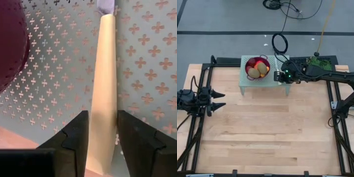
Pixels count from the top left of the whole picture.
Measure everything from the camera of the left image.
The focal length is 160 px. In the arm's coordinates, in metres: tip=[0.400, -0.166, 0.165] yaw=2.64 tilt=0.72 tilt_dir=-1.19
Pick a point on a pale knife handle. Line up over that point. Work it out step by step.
Pale knife handle: pixel (104, 73)
Spot straight below the gripper: (102, 116)
Error right in the picture ≈ 0.002 m
Error up in the picture ≈ 0.029 m
Picture right, in the arm's axes = (cos(yaw), sin(yaw)) = (cos(2.64), sin(2.64)) = (-0.877, 0.481)
Picture up, in the arm's axes = (-sin(yaw), cos(yaw)) = (-0.481, -0.877)
Move = error right × picture right + error up × picture up = 0.002 × (-0.877, 0.481) + 0.029 × (-0.481, -0.877) = (-0.016, -0.024) m
Target = tip + move = (0.400, -0.166) + (-0.016, -0.024) = (0.384, -0.190) m
Distance to move = √((-0.016)² + (-0.024)²) = 0.029 m
Lined up before moving (within 0.02 m)? 0.029 ≥ 0.02, so no
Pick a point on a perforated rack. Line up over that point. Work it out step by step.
Perforated rack: pixel (160, 64)
Spot straight below the gripper: (102, 116)
Error right in the picture ≈ 0.036 m
Error up in the picture ≈ 0.034 m
Picture right, in the arm's axes = (cos(yaw), sin(yaw)) = (cos(2.64), sin(2.64)) = (-0.877, 0.481)
Picture up, in the arm's axes = (-sin(yaw), cos(yaw)) = (-0.481, -0.877)
Move = error right × picture right + error up × picture up = 0.036 × (-0.877, 0.481) + 0.034 × (-0.481, -0.877) = (-0.048, -0.013) m
Target = tip + move = (0.400, -0.166) + (-0.048, -0.013) = (0.352, -0.179) m
Distance to move = √((-0.048)² + (-0.013)²) = 0.050 m
Lined up before moving (within 0.02 m)? 0.050 ≥ 0.02, so no
